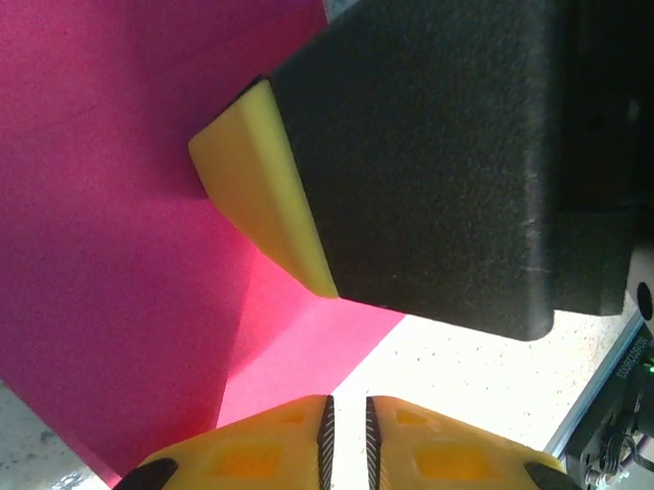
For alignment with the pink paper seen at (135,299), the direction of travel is left.
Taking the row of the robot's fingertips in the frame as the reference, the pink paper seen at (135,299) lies above it.
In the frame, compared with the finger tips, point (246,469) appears lower.
